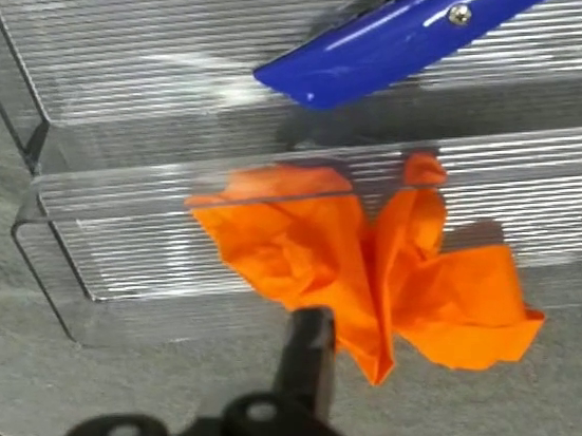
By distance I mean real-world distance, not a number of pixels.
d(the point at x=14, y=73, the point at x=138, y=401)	11.0 inches.
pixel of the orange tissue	x=388, y=296
